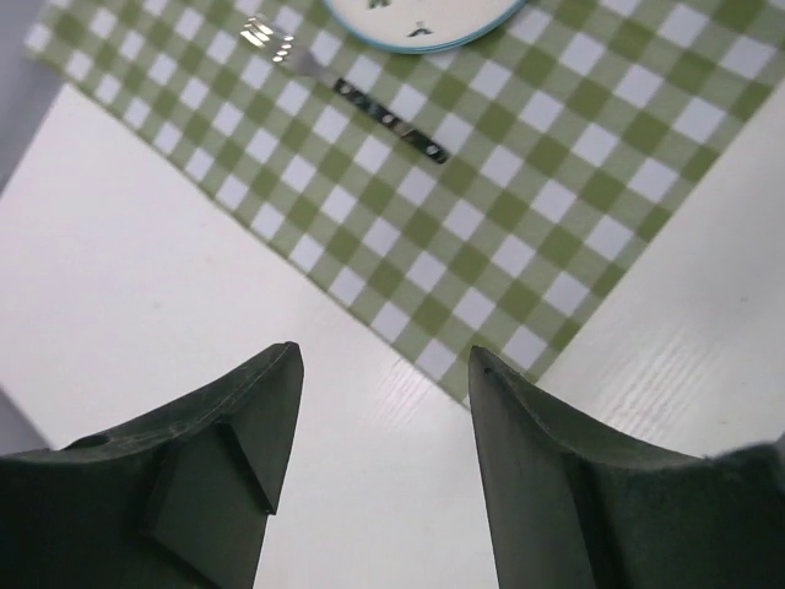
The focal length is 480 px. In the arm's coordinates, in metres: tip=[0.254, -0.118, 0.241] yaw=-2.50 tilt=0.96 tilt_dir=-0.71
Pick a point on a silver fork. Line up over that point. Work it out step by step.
Silver fork: pixel (368, 104)
Spot straight below the gripper: (484, 331)
Offset right in the image ≈ -0.093 m
Offset up in the image ≈ 0.184 m
Image right, in the arm's axes = (cos(yaw), sin(yaw)) = (cos(-2.50), sin(-2.50)) = (-0.801, -0.598)
Image up, in the arm's axes = (-sin(yaw), cos(yaw)) = (0.598, -0.801)
Move = offset right · image right + offset up · image up = -0.093 · (-0.801, -0.598) + 0.184 · (0.598, -0.801) = (0.185, -0.092) m
New position = tip + move = (0.254, -0.118) + (0.185, -0.092) = (0.439, -0.210) m
Length of the move = √(0.185² + (-0.092)²) = 0.207 m
Lined up already (within 0.02 m)? 0.207 ≥ 0.02, so no
